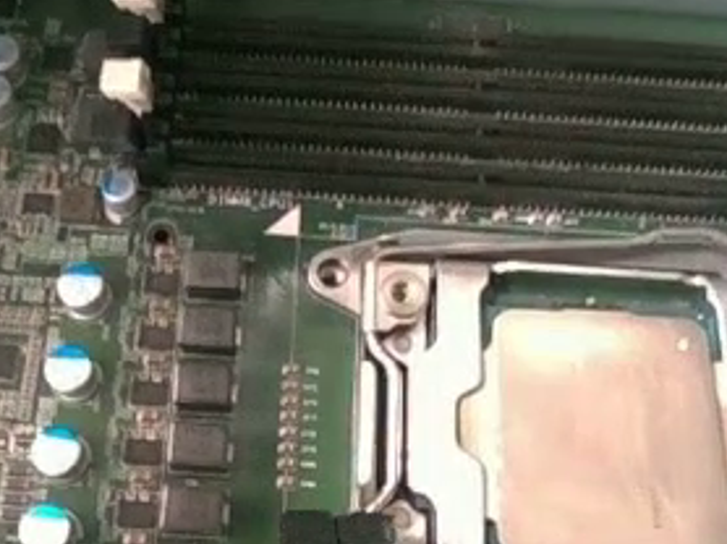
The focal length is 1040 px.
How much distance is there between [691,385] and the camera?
0.185m

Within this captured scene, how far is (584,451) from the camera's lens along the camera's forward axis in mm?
179

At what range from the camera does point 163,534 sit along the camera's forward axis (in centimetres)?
17.3

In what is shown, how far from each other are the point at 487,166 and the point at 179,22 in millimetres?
67

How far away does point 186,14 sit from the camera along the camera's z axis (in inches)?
8.06

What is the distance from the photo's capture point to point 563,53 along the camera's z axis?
8.35 inches

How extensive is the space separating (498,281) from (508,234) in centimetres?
1.1

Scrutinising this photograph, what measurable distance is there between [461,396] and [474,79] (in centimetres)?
6.5

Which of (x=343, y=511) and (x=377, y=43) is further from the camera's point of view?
(x=377, y=43)

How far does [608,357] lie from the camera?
18.5 centimetres

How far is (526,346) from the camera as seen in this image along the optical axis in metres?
0.185

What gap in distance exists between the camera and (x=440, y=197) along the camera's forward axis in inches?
7.89

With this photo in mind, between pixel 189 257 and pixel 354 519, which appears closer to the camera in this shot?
pixel 354 519

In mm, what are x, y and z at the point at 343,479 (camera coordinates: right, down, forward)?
(-4, 35, 181)

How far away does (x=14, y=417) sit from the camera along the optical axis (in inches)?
7.02

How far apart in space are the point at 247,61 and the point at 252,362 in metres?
0.062

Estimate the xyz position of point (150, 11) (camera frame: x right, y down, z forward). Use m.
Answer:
(-0.041, -0.050, 0.194)

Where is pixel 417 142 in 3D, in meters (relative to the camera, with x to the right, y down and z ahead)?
(0.010, -0.025, 0.202)

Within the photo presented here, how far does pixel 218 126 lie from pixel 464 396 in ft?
0.224

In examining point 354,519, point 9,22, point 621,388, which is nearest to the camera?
point 354,519

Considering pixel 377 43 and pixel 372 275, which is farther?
pixel 377 43

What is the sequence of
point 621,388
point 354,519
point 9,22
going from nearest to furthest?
point 354,519, point 621,388, point 9,22
